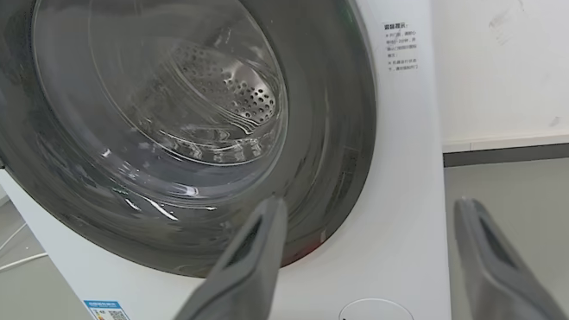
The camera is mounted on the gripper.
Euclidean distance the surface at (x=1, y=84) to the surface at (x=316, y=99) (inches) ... 15
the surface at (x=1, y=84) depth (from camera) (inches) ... 22
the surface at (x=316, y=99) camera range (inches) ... 17
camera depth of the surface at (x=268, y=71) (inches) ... 19
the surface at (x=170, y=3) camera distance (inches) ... 19
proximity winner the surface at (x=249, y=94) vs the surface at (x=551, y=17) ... surface at (x=249, y=94)
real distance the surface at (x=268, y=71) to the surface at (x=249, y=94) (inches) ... 2
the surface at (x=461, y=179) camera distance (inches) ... 41
